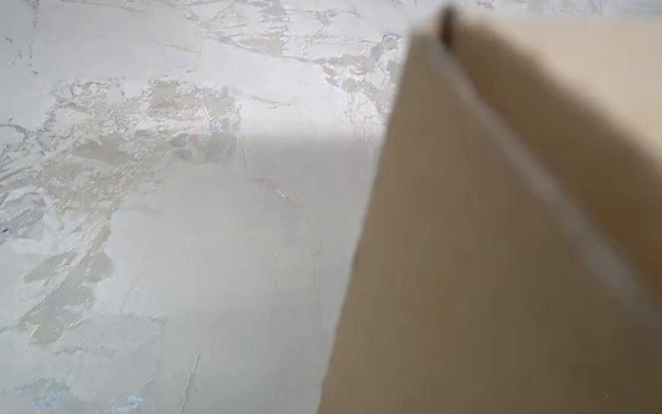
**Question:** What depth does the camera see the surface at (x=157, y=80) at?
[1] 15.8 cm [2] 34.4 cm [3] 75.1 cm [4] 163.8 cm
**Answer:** [2]

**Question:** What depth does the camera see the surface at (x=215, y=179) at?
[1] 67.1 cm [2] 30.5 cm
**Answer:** [2]

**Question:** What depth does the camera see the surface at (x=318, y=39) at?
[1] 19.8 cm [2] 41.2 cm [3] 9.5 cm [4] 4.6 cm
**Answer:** [2]

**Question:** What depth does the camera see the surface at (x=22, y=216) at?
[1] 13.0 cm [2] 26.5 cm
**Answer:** [2]

